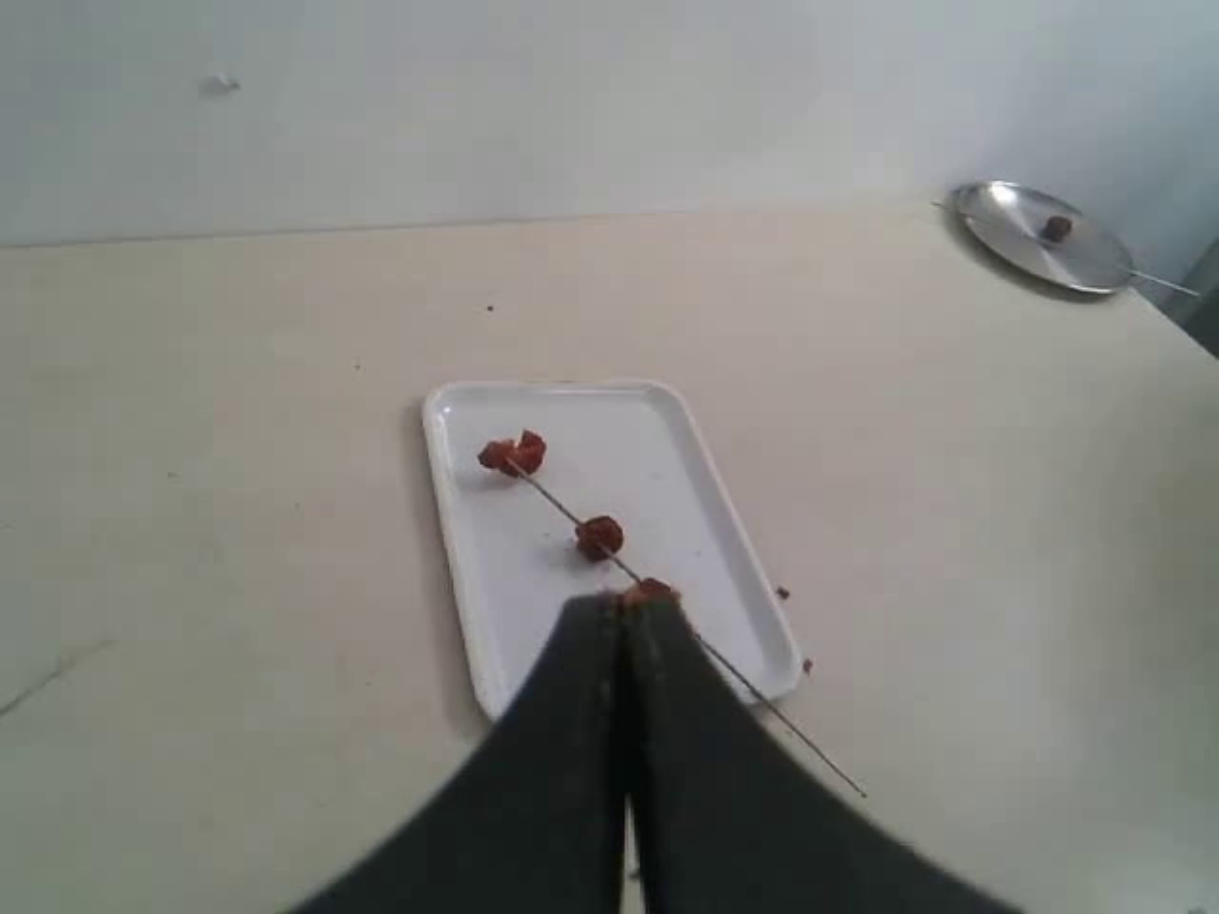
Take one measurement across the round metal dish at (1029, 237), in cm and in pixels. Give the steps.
True size ~ 20.5 cm
Edge pixels: (961, 187), (1127, 287)
Size in the image = sqrt((1127 - 961)**2 + (287 - 187)**2) = 194 px
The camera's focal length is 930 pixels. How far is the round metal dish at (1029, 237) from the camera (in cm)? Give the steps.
Depth = focal length * true size / size in the image = 930 * 20.5 / 194 = 98.3 cm
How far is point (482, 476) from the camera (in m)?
0.605
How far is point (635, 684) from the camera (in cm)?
9.4
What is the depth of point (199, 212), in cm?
69.1
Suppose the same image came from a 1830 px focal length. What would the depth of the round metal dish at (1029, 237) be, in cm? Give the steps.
Depth = focal length * true size / size in the image = 1830 * 20.5 / 194 = 193.4 cm
